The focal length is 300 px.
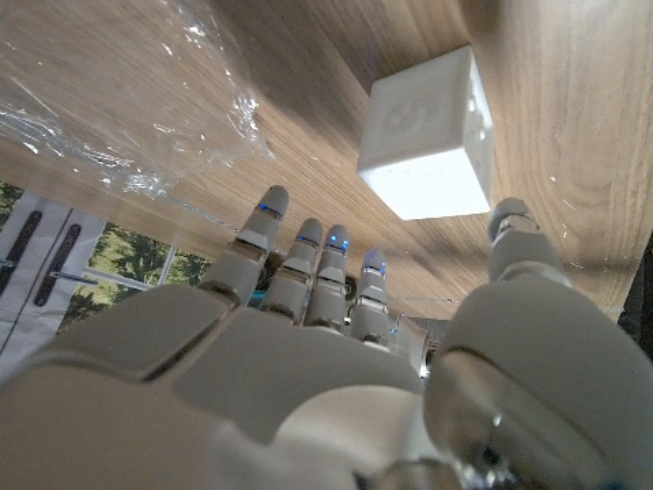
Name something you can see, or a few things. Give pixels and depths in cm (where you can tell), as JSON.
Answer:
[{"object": "small white cube", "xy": [427, 129], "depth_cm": 13.2}, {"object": "crumpled clear plastic wrap", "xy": [95, 94]}]

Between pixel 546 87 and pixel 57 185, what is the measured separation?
57.4 cm

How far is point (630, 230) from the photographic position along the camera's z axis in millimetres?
222

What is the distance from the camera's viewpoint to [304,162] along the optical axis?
26.0 centimetres

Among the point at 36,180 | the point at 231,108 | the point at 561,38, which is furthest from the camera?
the point at 36,180

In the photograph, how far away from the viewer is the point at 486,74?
143mm

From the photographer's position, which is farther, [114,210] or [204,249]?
[204,249]

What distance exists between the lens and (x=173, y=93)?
0.225 meters

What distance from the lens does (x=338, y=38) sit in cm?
15.2

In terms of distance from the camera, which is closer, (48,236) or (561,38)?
(561,38)

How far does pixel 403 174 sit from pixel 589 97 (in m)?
0.102

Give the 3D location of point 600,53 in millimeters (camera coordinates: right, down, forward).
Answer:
(121, -78, 119)

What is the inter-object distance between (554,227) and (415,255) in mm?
168

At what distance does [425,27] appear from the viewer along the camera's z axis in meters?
0.134

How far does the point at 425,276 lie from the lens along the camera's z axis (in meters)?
0.470

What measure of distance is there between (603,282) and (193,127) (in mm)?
466

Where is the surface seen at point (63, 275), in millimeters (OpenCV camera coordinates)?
(-409, 46, 546)

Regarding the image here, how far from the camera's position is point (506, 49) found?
130mm
